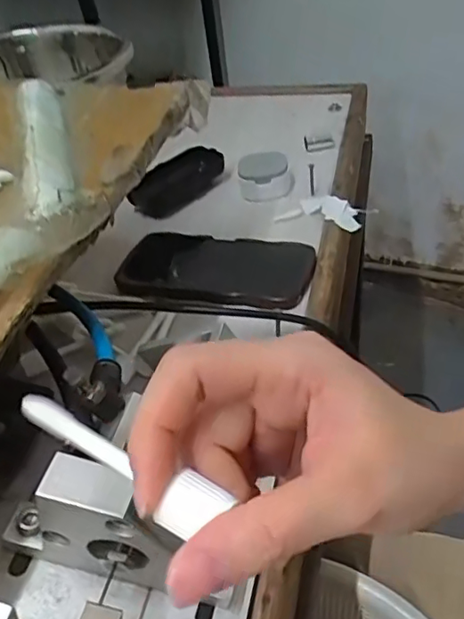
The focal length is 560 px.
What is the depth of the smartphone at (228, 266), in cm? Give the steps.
Edge pixels: (120, 265), (311, 279)
Actual size across the line of sight ≈ 16.7 cm
Size in the image = sqrt((311 - 120)^2 + (279 - 265)^2) = 192 px
Depth = focal length * actual size / size in the image = 560 * 16.7 / 192 = 48.7 cm
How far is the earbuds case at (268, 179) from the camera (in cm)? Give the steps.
Edge pixels: (237, 175), (293, 175)
Actual size across the line of sight ≈ 5.7 cm
Size in the image = 293 - 237 = 56 px
Depth = focal length * actual size / size in the image = 560 * 5.7 / 56 = 57.0 cm
